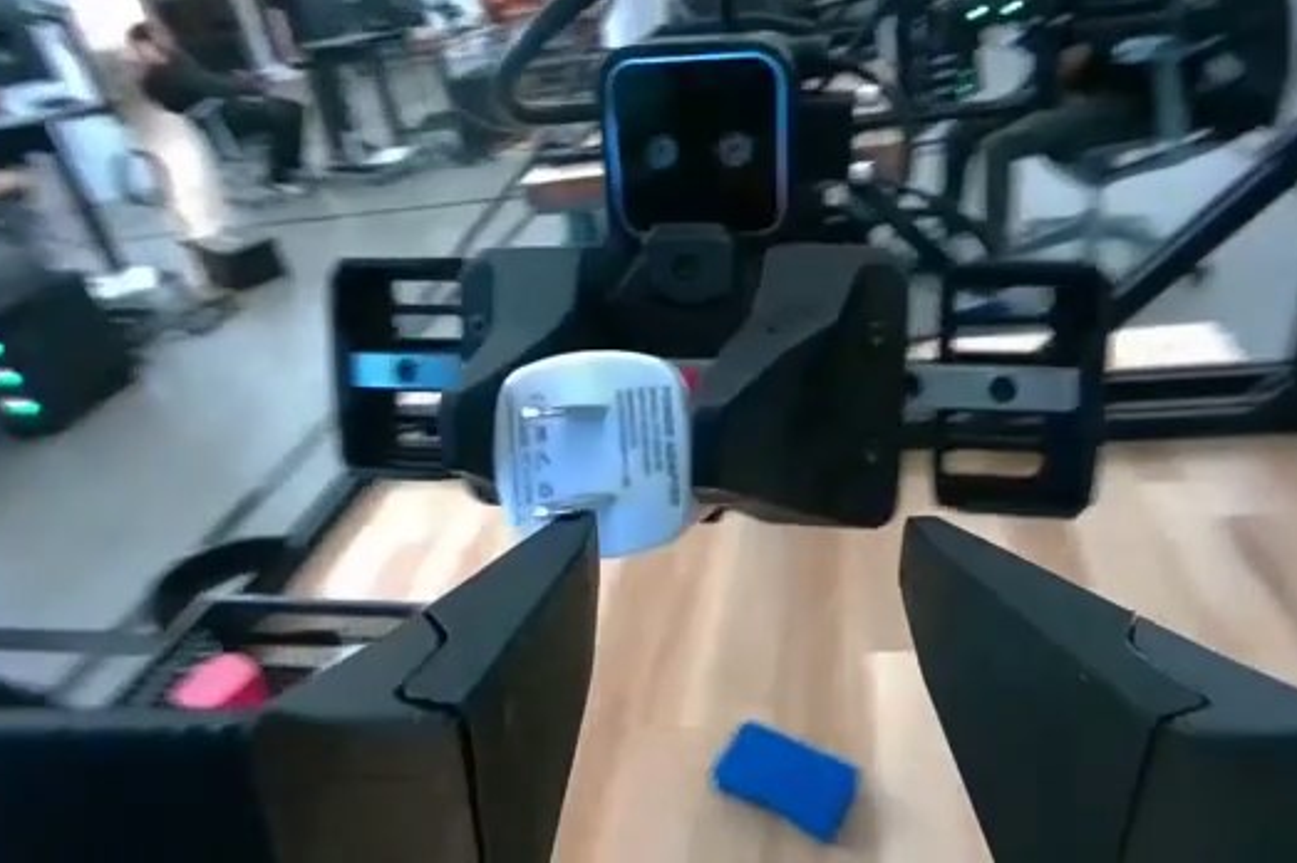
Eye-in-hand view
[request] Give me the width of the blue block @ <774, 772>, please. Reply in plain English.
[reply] The real width of the blue block @ <774, 772> is roughly 1.3 in.
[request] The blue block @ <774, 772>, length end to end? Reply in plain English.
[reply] At its longest, the blue block @ <774, 772> measures roughly 2.4 in.
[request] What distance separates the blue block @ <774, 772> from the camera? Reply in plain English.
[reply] The picture puts the blue block @ <774, 772> at a depth of 14.9 in.
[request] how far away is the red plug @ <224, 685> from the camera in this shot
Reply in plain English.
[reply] The red plug @ <224, 685> has a depth from the camera of 17.5 in.
